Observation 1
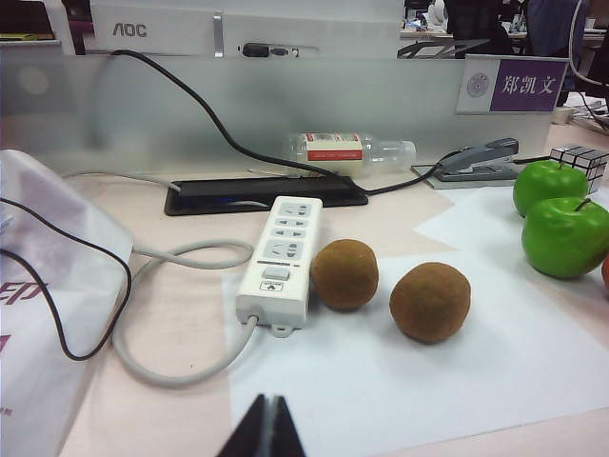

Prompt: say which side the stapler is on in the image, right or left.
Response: right

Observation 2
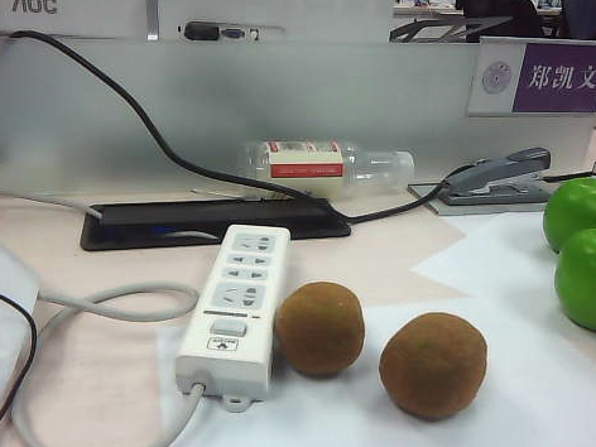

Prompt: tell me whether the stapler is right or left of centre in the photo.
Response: right

